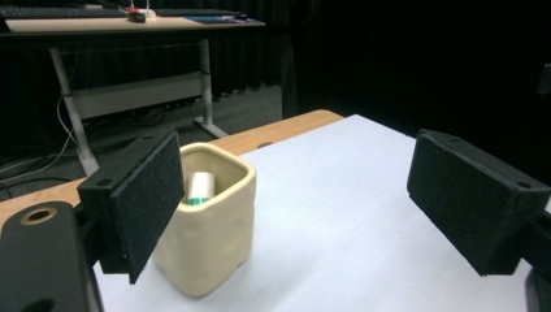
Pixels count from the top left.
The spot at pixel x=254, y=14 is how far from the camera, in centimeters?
245.1 cm

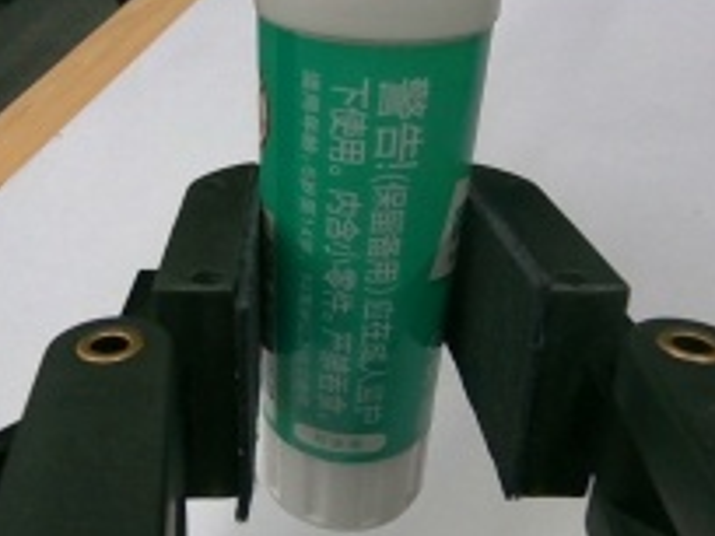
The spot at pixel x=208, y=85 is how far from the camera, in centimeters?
43.7 cm

